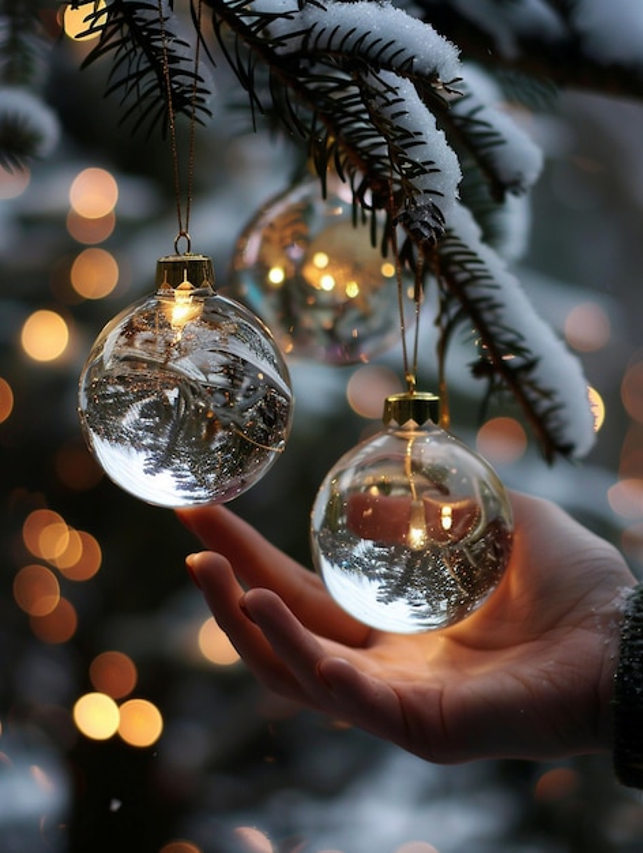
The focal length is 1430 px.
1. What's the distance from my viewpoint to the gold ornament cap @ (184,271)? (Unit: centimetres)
53.7 cm
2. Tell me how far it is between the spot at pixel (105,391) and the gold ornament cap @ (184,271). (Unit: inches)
2.2 in
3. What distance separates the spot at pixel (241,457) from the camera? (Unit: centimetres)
52.5 cm
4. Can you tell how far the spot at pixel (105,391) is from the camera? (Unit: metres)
0.521 m
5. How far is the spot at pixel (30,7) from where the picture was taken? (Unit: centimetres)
70.9 cm
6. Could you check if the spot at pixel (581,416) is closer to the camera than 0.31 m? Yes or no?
No
